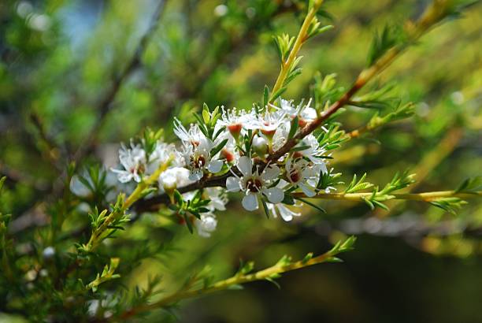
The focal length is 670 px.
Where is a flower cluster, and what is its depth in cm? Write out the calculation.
Position in the image: (232, 162)
Edges: (117, 175), (325, 151)
Size in pixels = √((325 − 117)² + (175 − 151)²) = 209 px
Physical size ≈ 3.9 cm
Depth = focal length × physical size / size in pixels = 670 × 3.9 / 209 = 12.5 cm
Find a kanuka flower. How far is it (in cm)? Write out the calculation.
Position in the image: (197, 151)
Edges: (178, 120), (213, 172)
Size in pixels = √((213 − 178)² + (172 − 120)²) = 63 px
Physical size ≈ 1.2 cm
Depth = focal length × physical size / size in pixels = 670 × 1.2 / 63 = 12.8 cm
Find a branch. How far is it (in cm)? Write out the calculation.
Position in the image: (394, 195)
Edges: (293, 197), (480, 195)
Size in pixels = √((480 − 293)² + (197 − 195)²) = 187 px
Physical size ≈ 3.5 cm
Depth = focal length × physical size / size in pixels = 670 × 3.5 / 187 = 12.5 cm
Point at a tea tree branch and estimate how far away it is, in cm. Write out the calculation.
Position in the image: (248, 277)
Edges: (120, 315), (352, 246)
Size in pixels = √((352 − 120)² + (315 − 246)²) = 242 px
Physical size ≈ 5.0 cm
Depth = focal length × physical size / size in pixels = 670 × 5.0 / 242 = 13.8 cm
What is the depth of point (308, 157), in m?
0.121
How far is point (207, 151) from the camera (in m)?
0.127
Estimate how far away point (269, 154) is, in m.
0.122
